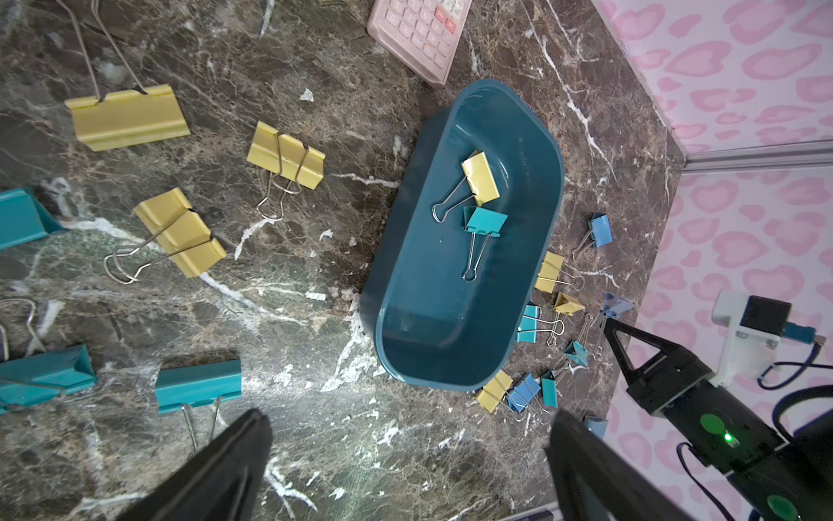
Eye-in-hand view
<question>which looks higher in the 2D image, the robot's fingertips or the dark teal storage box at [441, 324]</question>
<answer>The dark teal storage box at [441, 324].</answer>
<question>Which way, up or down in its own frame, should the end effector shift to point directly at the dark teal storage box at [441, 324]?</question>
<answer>Down.</answer>
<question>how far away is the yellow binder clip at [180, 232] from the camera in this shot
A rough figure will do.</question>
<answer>19 cm.</answer>
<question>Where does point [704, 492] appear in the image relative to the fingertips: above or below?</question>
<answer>Below.</answer>
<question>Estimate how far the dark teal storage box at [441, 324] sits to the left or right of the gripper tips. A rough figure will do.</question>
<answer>4 cm right.</answer>
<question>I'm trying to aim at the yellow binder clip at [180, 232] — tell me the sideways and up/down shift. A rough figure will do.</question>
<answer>14 cm left; 2 cm up.</answer>
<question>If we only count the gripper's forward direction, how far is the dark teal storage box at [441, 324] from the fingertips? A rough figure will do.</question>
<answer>20 cm.</answer>
